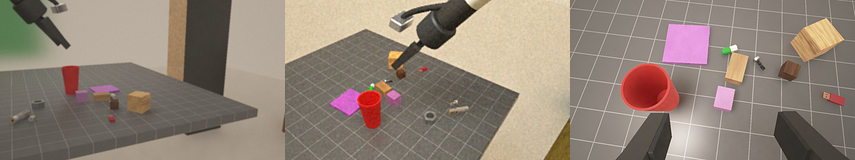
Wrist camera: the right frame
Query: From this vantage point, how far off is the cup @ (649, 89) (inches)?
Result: 10.5 inches.
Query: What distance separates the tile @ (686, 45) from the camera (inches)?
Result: 13.0 inches.
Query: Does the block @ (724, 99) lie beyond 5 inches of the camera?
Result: Yes.
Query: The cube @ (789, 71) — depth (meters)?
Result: 0.290 meters.
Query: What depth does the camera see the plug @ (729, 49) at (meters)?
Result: 0.319 meters.
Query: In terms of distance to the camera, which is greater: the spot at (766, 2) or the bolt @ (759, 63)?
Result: The spot at (766, 2).
